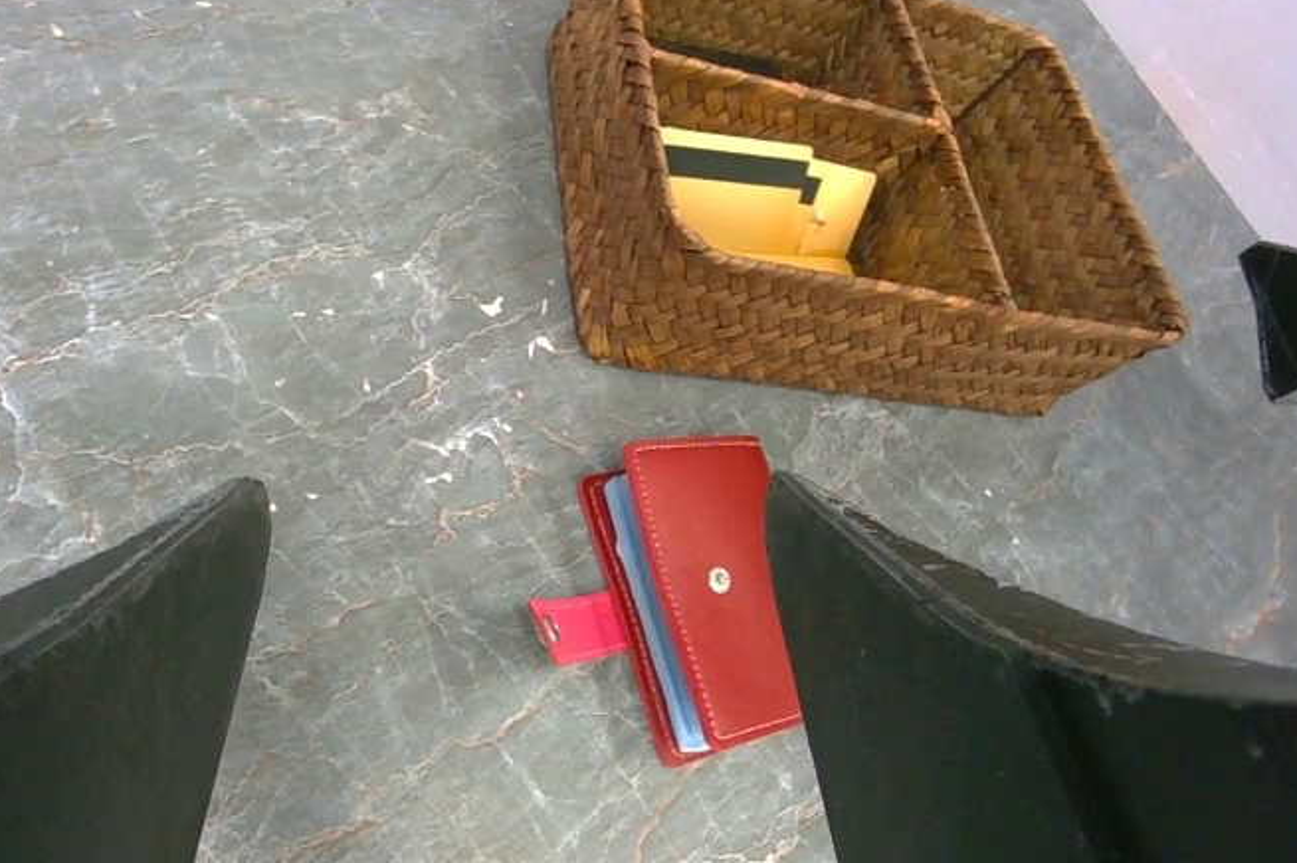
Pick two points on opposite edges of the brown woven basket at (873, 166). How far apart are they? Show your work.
Real size ≈ 27.4 cm
Edge pixels: (556, 129), (1126, 196)
Size in pixels = √((1126 - 556)² + (196 - 129)²) = 574 px
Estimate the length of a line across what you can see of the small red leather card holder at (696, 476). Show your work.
Real size ≈ 10.8 cm
Edge pixels: (637, 442), (679, 764)
Size in pixels = √((679 - 637)² + (764 - 442)²) = 325 px
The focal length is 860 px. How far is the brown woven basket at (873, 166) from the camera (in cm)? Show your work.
Distance = focal length × real size / size in pixels = 860 × 27.4 / 574 = 41.1 cm
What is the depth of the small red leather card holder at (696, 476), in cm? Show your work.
Distance = focal length × real size / size in pixels = 860 × 10.8 / 325 = 28.6 cm
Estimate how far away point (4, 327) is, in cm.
27.1
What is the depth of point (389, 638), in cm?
27.1
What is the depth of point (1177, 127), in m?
0.68
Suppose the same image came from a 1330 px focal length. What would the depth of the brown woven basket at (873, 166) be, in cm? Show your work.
Distance = focal length × real size / size in pixels = 1330 × 27.4 / 574 = 63.5 cm
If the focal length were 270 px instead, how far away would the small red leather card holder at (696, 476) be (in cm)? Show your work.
Distance = focal length × real size / size in pixels = 270 × 10.8 / 325 = 9.0 cm
